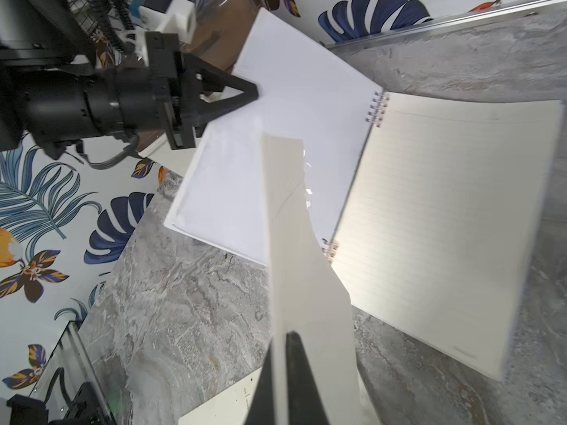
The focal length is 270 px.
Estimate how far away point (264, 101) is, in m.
0.306
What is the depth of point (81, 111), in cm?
24.4
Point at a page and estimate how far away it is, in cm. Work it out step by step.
Pixel: (439, 224)
Opposite edges: (411, 335), (467, 102)
Size in the image = √((467 - 411)² + (335 - 102)²) = 240 px
Real size ≈ 26.9 cm
Depth = focal length × real size / size in the image = 270 × 26.9 / 240 = 30.3 cm
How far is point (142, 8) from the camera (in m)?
0.285
